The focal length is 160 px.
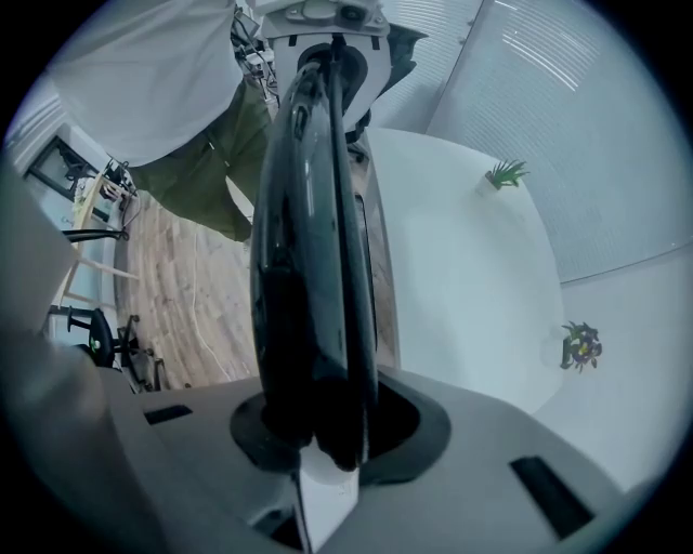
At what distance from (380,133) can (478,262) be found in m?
0.381

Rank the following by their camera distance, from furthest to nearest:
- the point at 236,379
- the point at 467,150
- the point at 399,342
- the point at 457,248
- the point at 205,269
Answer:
the point at 205,269 > the point at 236,379 > the point at 467,150 > the point at 457,248 > the point at 399,342

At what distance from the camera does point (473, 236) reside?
27.5cm

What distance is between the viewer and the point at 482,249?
0.888 ft

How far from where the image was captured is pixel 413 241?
0.264 metres

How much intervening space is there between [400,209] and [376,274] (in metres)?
0.784

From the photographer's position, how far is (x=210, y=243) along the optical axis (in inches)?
41.86

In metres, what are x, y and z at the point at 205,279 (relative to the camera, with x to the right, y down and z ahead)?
(-1.062, -0.024, 1.005)

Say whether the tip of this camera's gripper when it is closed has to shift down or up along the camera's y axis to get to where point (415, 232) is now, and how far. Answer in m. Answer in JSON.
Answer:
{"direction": "up", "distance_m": 0.142}

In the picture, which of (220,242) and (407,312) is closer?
(407,312)

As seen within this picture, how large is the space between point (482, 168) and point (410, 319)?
1.618 ft

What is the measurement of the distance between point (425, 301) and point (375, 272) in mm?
814

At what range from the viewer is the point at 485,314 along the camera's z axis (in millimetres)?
246

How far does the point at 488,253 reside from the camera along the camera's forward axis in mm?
270

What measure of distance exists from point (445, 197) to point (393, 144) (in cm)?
18.2

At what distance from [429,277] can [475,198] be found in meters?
0.254

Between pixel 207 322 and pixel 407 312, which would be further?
pixel 207 322

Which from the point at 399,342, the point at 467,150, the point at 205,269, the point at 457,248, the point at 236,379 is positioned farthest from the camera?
the point at 205,269

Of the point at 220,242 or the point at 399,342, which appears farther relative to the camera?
the point at 220,242

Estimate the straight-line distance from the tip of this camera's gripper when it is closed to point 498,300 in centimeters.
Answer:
34.1

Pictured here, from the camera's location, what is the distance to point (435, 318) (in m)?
0.241

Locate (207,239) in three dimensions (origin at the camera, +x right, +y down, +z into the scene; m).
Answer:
(-1.131, -0.352, 1.070)

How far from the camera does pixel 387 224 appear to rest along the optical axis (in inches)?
10.54

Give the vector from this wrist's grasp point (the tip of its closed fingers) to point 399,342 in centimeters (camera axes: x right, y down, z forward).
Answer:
(8.7, 3.8, 12.7)

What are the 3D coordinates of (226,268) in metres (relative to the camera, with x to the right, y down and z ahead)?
(-0.865, -0.101, 1.028)

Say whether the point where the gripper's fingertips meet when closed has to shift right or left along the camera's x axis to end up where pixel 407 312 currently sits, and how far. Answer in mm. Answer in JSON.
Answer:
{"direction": "right", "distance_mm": 102}

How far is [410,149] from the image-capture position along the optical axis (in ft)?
1.032
